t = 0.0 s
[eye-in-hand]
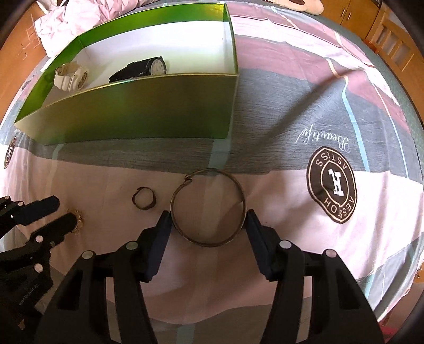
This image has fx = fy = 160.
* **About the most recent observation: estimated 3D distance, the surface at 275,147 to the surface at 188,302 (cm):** 14.9
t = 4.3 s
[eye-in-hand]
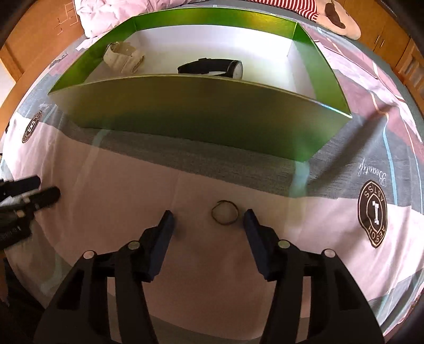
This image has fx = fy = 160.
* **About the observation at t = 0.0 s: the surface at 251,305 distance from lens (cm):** 10.0
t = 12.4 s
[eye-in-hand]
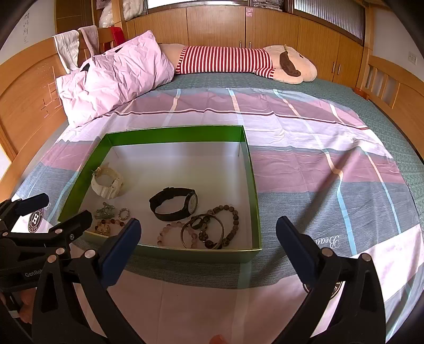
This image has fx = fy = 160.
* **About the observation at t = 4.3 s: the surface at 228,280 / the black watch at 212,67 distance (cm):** 22.0
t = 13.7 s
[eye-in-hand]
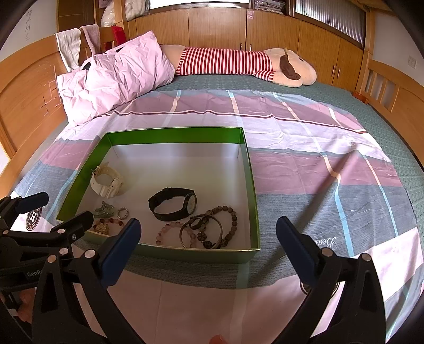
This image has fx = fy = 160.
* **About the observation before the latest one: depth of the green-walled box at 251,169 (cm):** 20.1
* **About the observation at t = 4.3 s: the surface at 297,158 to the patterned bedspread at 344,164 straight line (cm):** 5.8
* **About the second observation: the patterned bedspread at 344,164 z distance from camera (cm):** 12.3
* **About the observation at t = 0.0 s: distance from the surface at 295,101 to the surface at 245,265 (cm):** 18.3
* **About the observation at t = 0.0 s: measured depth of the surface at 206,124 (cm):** 12.5
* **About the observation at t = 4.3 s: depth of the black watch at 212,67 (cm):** 16.9
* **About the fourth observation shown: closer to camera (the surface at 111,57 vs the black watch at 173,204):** black watch at 173,204
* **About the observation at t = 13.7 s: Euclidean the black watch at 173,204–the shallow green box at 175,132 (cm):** 12.5
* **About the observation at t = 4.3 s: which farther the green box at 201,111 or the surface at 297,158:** surface at 297,158
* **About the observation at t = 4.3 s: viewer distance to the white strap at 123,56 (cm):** 14.5
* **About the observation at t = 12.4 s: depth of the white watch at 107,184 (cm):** 24.3
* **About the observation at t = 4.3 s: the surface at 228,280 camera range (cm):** 10.4
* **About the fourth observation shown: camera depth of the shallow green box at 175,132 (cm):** 28.2
